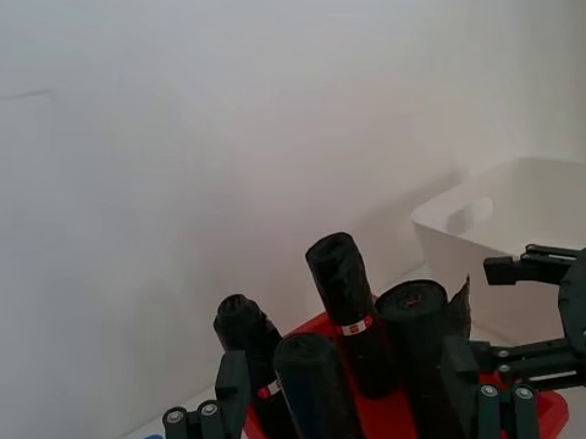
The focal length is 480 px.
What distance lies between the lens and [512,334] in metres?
0.449

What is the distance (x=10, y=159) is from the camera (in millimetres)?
432

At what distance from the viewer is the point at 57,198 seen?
0.454 m

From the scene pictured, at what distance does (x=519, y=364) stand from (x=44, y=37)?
0.442 meters

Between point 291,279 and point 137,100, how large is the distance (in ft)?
0.857

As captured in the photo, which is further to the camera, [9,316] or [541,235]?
[541,235]

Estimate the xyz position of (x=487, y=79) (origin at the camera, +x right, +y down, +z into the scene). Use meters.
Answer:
(0.266, -0.191, 0.632)

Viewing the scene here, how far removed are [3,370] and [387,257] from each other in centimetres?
43.4

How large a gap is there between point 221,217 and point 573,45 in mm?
583

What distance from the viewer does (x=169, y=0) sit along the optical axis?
1.494 ft

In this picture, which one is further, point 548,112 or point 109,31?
point 548,112

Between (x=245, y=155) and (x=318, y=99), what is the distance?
10.5 cm

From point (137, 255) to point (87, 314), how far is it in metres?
0.073

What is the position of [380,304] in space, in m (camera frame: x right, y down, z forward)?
(0.057, 0.055, 0.312)

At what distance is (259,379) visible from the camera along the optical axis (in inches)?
14.77

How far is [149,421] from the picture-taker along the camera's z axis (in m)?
0.537

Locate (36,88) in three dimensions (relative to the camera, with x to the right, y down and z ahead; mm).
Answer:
(-223, -115, 428)

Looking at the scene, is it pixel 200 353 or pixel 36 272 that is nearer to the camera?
pixel 36 272

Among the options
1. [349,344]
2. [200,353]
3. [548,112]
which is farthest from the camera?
[548,112]

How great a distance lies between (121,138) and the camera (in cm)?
46.6

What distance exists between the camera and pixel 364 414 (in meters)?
0.445

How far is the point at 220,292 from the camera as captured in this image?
54.1 cm

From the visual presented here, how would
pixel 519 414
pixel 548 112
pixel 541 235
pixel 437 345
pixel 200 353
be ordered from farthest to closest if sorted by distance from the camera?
pixel 548 112 → pixel 541 235 → pixel 200 353 → pixel 437 345 → pixel 519 414
